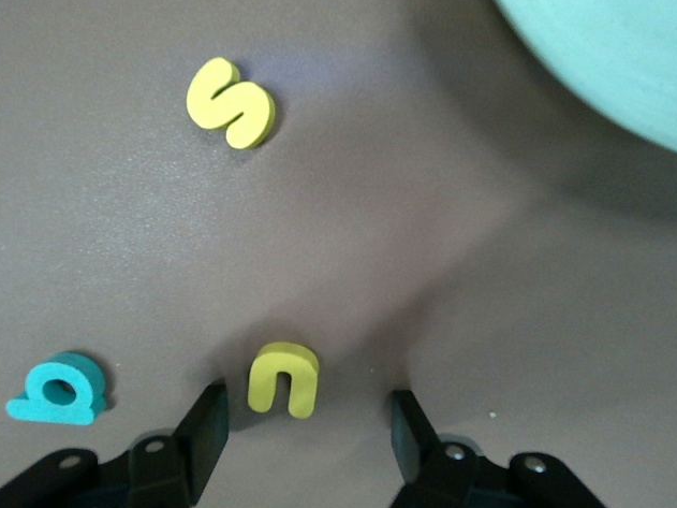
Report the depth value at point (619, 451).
149mm
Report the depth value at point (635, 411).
144mm
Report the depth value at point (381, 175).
130mm
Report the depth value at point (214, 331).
145mm
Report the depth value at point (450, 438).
151mm
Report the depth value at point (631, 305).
135mm
